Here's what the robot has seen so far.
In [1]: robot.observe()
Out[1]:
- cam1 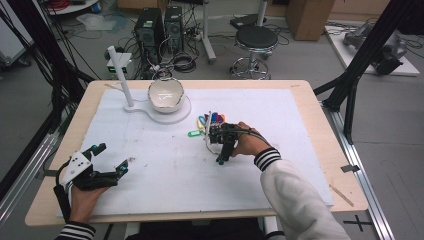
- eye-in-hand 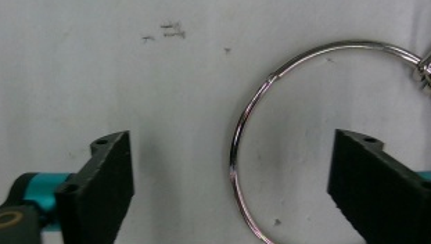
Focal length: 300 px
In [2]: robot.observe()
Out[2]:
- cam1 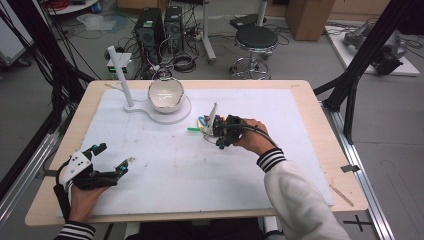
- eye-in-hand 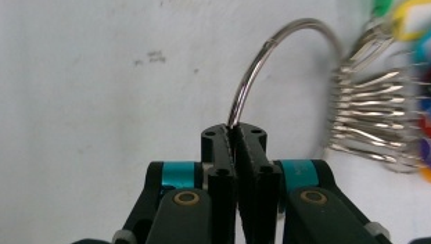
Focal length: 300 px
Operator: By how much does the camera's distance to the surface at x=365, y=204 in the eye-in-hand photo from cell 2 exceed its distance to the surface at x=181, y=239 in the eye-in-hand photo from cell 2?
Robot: 4.5 in
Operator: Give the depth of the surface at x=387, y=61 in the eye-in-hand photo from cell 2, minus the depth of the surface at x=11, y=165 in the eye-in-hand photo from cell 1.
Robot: 2.4 in
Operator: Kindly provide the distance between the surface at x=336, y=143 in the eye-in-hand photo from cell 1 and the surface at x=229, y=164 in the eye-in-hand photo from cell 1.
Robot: 1.6 in
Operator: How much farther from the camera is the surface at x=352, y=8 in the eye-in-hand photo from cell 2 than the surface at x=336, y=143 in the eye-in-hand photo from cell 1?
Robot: 3.0 in
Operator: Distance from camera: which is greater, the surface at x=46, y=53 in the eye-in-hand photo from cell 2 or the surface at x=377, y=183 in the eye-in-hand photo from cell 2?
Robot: The surface at x=377, y=183 in the eye-in-hand photo from cell 2
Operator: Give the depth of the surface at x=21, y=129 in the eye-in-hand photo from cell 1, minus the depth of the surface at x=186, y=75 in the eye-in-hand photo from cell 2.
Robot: -1.7 in
